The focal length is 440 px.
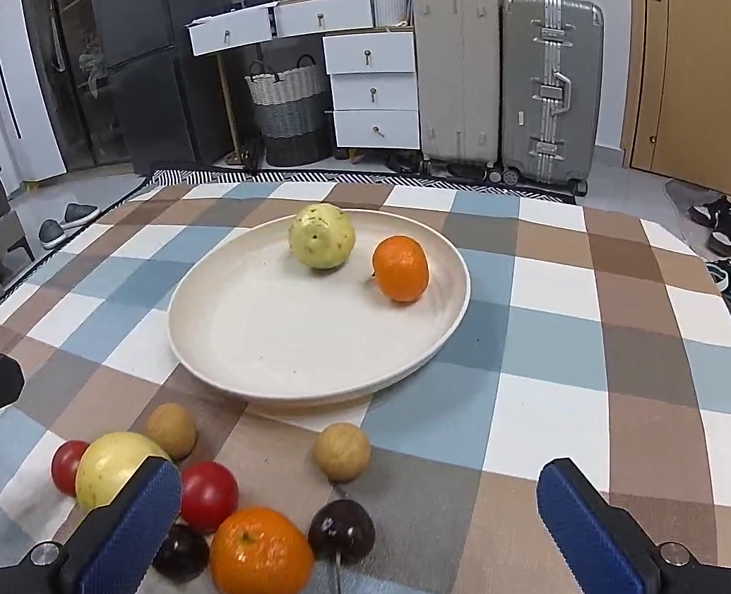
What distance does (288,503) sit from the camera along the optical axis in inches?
7.63

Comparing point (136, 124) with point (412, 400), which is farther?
point (136, 124)

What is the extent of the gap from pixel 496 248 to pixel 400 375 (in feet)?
0.620

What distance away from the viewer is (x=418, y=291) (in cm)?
29.7

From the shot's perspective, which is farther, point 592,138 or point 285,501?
point 592,138

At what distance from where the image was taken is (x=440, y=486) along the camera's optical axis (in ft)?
0.640

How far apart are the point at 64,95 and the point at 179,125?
1.221m

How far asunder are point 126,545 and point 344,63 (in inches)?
71.26

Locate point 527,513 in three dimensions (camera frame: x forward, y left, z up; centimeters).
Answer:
(17.7, -7.8, -10.1)

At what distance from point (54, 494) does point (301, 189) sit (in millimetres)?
407

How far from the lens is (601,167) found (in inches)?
73.68

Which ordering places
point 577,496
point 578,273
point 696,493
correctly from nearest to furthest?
point 577,496, point 696,493, point 578,273

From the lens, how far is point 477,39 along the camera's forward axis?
1.333 m

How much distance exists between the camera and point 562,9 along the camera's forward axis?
1.135 metres

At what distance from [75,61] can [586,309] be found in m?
3.023

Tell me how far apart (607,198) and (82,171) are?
324.9 centimetres

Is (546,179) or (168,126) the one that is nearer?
(546,179)

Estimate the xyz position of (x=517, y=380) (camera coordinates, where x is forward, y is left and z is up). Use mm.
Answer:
(244, -91, -48)

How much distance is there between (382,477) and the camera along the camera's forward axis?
20.3cm

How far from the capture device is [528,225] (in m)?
0.394

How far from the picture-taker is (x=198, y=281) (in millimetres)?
318

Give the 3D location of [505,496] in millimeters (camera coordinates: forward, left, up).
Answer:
(186, -69, -95)

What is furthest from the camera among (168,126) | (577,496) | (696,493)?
(168,126)
